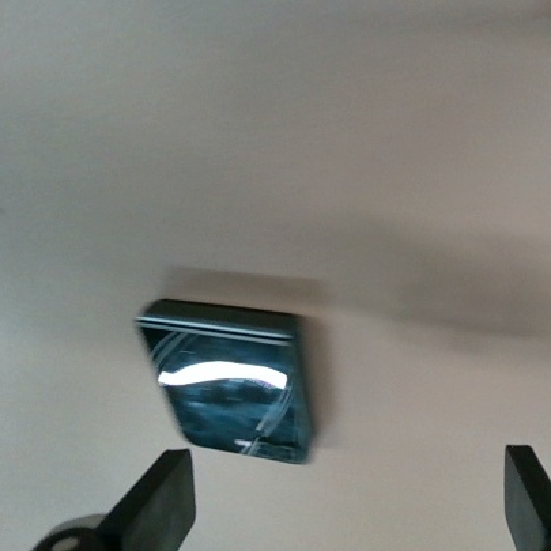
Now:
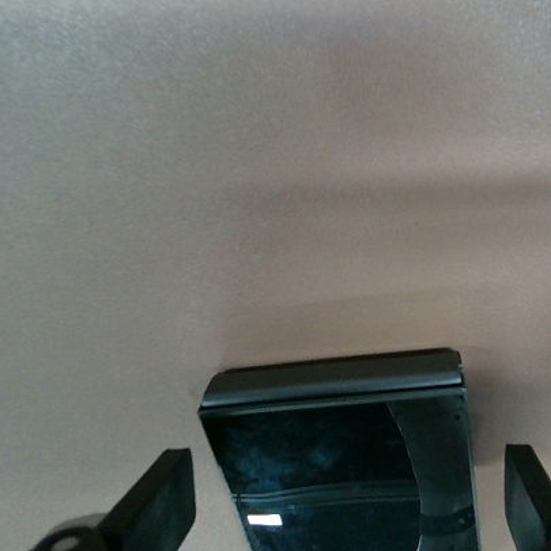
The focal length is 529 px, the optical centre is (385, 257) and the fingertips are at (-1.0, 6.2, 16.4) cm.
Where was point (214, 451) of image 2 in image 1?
[144, 348]
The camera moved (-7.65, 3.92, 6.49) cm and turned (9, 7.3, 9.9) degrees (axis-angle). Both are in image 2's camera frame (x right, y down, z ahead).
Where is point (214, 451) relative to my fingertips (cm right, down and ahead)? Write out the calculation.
Match in image 1: (144, 348)
Lens distortion: small
With the camera's turn undone = (144, 348) rotated by (-9, -7.3, -9.9) degrees = (73, 498)
Shift in x = 73 - 214 = -141 px
Pixels from centre = 73 - 385 = -312 px
Depth = (focal length × move right - pixels from centre × move ahead) / shift = (529 × (-7.65) - (-312) × 6.49) / (-141) = (-4046.85 - (-2024.88)) / (-141) = -2021.97 / (-141) = 14.3 cm
Right of the camera = (x - centre x) × depth / focal length = (214 - 385) × 14.3 / 529 = -4.6 cm
Down from the camera = (y - centre y) × depth / focal length = (451 - 257) × 14.3 / 529 = 5.2 cm
Offset = (right, down, depth) - fingertips = (-4.6, 5.2, 14.3) - (-1.0, 6.2, 16.4) = (-3.6, -1.0, -2.1) cm
Between the fingers? maybe
